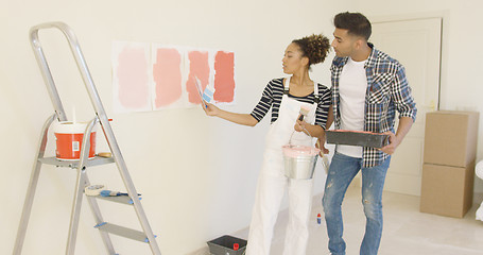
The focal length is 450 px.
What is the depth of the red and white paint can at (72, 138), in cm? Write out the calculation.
Edge pixels: (55, 140), (95, 140)
True size ≈ 16.7 cm
Size in the image = 95 - 55 = 40 px
Distance = focal length · true size / size in the image = 450 · 16.7 / 40 = 187.9 cm
